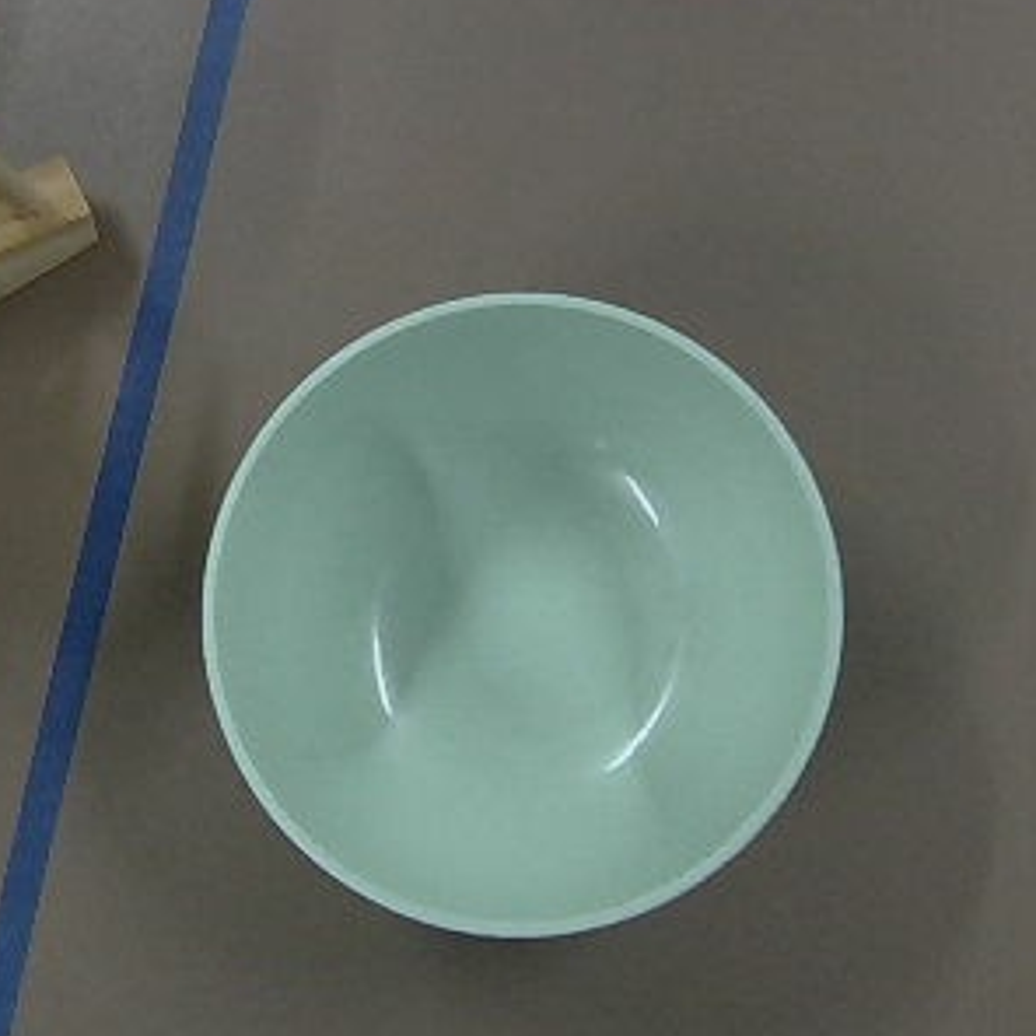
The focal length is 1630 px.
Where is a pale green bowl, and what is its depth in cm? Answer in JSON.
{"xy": [530, 586], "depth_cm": 38.8}
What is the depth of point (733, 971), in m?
0.372
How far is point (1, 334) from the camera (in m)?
0.427
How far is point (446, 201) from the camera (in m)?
0.418
